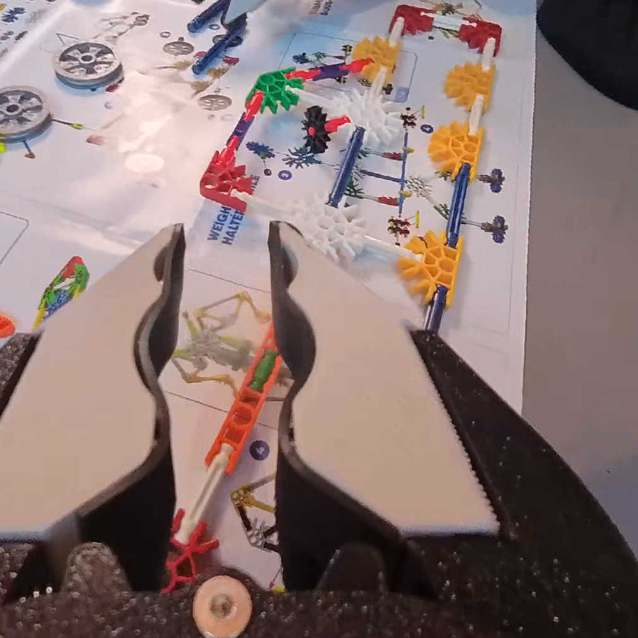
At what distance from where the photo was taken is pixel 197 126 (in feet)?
0.835

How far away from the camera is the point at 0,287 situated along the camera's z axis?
19.2cm

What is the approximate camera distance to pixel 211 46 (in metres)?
0.280

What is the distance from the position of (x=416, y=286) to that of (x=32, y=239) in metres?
0.167

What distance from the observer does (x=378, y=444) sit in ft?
0.256

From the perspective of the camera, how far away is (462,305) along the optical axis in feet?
0.732

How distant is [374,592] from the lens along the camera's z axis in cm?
6.0

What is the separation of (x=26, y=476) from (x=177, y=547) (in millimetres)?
105

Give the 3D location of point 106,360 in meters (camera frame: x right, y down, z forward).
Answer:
(-0.038, 0.007, 0.084)

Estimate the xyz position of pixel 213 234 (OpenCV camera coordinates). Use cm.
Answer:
(-5.0, -3.9, 22.2)

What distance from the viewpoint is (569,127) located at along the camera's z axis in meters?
0.288

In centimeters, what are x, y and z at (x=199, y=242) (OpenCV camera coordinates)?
(-5.5, -3.5, 21.9)

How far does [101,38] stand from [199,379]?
0.756 feet

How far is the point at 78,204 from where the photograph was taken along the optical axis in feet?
0.718

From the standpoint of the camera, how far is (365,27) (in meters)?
0.312
